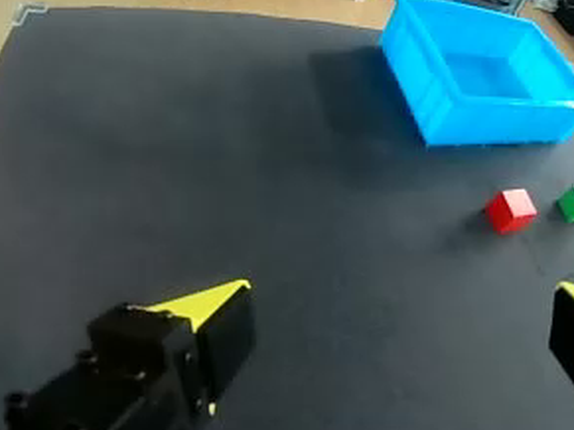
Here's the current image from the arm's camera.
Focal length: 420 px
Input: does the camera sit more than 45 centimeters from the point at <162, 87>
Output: no
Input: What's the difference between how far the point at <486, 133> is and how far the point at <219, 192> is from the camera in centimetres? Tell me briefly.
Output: My estimate is 6.4 centimeters.
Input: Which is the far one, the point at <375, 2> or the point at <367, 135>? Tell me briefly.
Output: The farther one is the point at <375, 2>.
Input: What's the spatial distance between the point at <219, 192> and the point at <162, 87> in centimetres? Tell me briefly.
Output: About 11.8 centimeters.
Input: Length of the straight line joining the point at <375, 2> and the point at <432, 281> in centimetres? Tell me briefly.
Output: Approximately 188.2 centimeters.
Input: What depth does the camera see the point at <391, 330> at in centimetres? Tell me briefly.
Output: About 27.8 centimeters from the camera.
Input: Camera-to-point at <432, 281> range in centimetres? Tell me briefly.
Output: Somewhere near 30.3 centimeters.
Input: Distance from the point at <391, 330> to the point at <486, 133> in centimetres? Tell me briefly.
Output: Roughly 22.9 centimeters.
